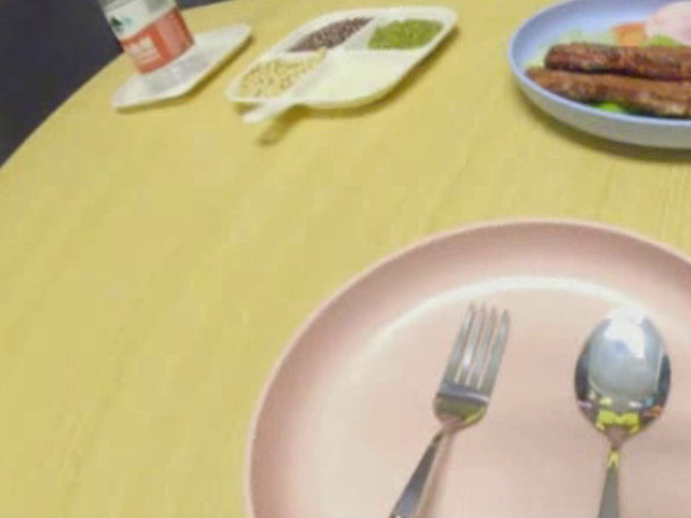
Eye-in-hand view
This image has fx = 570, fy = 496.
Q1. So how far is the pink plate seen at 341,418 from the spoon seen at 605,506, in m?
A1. roughly 0.103 m

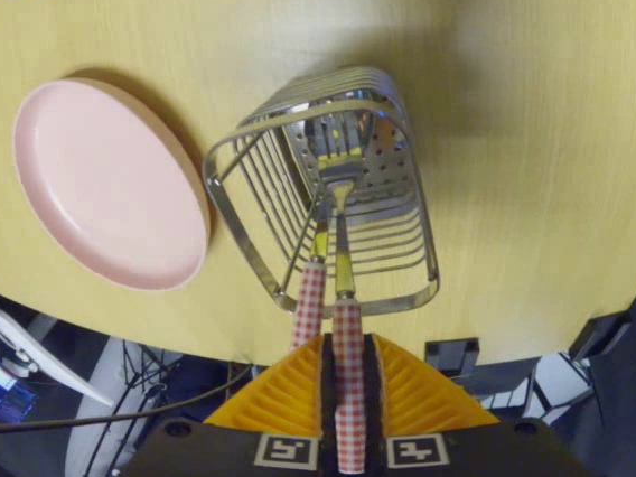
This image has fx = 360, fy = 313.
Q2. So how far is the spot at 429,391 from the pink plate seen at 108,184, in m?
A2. roughly 0.277 m

